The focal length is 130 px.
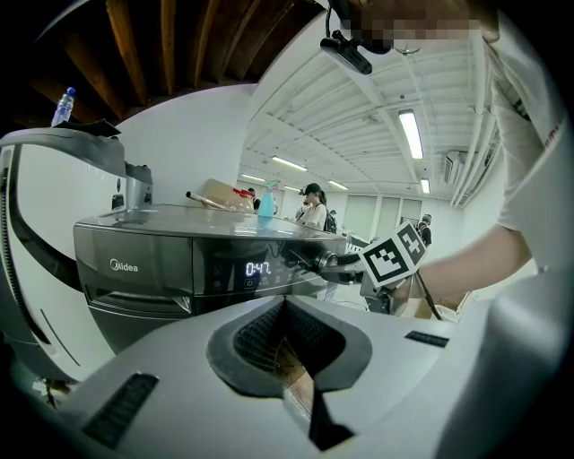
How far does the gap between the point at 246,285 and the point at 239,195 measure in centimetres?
91.5

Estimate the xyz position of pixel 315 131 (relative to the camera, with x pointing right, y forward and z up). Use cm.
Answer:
(63.1, 235.0, 198.0)

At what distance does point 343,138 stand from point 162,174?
10.206 feet

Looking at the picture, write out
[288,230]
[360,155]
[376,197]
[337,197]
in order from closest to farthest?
1. [288,230]
2. [360,155]
3. [376,197]
4. [337,197]

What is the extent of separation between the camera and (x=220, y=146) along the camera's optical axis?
139.0cm

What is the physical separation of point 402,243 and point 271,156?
15.330ft

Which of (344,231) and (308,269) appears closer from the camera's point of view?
(308,269)

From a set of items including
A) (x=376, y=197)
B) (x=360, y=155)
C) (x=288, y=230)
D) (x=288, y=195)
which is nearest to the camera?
(x=288, y=230)

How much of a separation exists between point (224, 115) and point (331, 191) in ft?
16.45

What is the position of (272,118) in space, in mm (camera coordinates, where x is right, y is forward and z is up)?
(-218, 2130, 2083)

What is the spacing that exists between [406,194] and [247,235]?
611.3 centimetres

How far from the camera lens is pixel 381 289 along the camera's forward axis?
0.569 ft

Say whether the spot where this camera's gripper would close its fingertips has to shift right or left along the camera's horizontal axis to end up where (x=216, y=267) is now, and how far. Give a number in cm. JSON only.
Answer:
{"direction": "left", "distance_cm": 10.4}

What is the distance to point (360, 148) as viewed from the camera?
100.71 inches

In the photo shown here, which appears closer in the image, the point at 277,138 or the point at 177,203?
the point at 177,203

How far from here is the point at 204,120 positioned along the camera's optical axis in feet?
3.78

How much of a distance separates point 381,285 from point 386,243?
2.53 inches

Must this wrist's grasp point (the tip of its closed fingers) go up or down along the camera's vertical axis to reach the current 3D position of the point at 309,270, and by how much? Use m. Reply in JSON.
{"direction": "down", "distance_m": 0.036}

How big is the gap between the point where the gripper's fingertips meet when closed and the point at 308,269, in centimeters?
18.4

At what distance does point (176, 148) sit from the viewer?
3.524 feet

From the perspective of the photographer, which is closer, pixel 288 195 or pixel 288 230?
pixel 288 230

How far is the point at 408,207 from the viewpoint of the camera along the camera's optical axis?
3.92m

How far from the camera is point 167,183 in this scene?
111.9cm

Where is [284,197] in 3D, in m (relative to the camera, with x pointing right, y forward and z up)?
(0.044, 6.733, 1.610)

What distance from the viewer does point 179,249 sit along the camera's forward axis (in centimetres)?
15.1

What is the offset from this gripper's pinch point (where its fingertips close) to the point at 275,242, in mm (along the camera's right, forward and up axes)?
(-22, 119, 31)

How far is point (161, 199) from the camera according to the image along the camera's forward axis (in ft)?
3.67
